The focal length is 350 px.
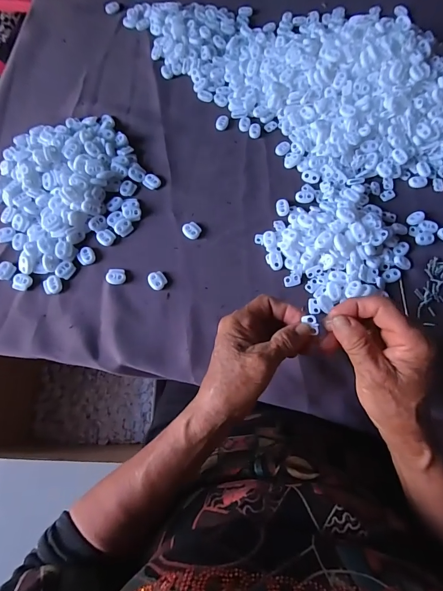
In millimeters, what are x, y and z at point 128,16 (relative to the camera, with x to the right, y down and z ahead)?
(-145, -435, 542)

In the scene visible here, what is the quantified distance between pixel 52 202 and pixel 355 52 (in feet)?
1.414

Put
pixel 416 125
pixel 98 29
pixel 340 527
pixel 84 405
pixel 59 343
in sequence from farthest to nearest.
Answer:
pixel 84 405 → pixel 98 29 → pixel 416 125 → pixel 59 343 → pixel 340 527

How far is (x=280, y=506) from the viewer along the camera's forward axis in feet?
0.876

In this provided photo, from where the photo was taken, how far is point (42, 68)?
51.2 cm

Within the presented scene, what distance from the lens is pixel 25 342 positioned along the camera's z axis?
1.246 feet

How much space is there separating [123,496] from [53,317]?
211 mm

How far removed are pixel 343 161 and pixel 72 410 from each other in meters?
0.787

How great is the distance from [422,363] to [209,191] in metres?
0.311

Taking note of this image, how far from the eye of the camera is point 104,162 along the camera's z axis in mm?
436

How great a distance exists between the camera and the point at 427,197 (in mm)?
443

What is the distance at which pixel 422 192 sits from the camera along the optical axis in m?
0.447

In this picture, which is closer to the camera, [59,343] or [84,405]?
[59,343]

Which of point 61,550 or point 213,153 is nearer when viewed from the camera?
point 61,550

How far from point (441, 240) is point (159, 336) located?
0.354 meters

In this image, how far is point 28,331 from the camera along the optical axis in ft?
1.264

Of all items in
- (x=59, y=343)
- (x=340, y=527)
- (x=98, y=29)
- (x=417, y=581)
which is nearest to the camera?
(x=417, y=581)

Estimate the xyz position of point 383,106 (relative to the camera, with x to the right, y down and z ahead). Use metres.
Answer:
(0.207, -0.241, 0.446)

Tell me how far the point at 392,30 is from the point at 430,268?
317 millimetres

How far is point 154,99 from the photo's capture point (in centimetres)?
49.2

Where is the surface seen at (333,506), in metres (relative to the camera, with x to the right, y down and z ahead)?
(0.087, 0.163, 0.268)

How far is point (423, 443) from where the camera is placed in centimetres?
26.2

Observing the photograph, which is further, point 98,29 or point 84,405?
point 84,405
